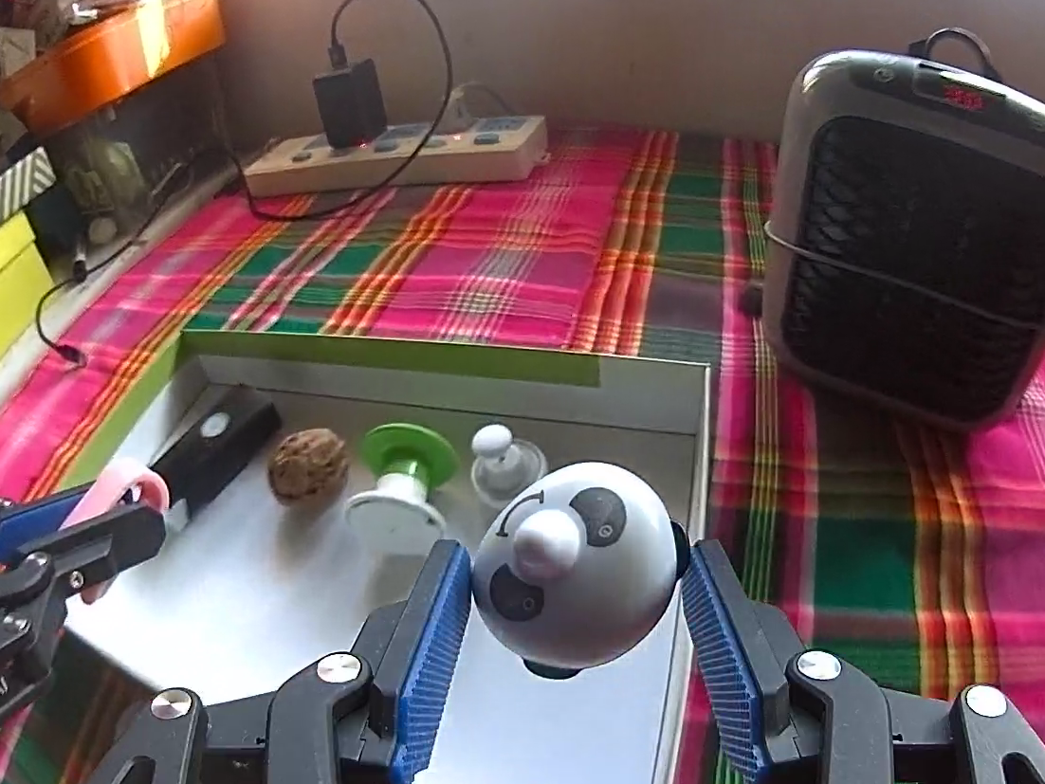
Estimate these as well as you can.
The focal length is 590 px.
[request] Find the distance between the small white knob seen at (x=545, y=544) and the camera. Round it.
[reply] 11 cm
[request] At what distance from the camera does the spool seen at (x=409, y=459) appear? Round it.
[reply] 18 cm
